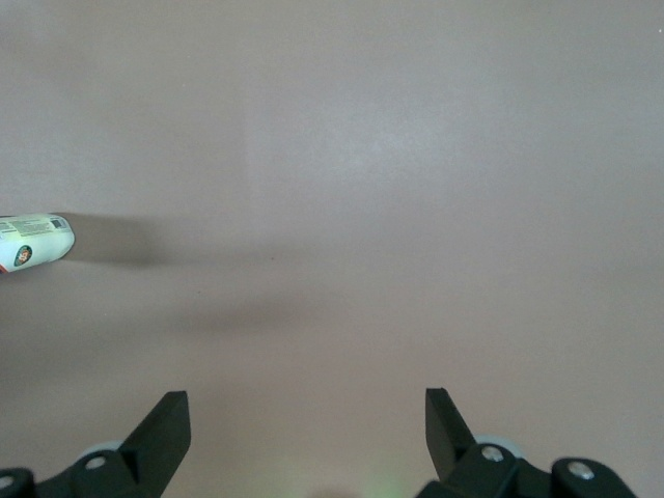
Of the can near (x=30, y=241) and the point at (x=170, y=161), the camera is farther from the point at (x=170, y=161).
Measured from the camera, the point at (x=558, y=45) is 608 mm away.
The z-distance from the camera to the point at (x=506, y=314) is 674 mm.
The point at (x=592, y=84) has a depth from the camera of 620 mm.
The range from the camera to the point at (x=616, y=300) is 679 mm.
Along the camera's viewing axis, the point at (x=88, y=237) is 620 mm out.
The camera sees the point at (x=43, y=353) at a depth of 645 mm.
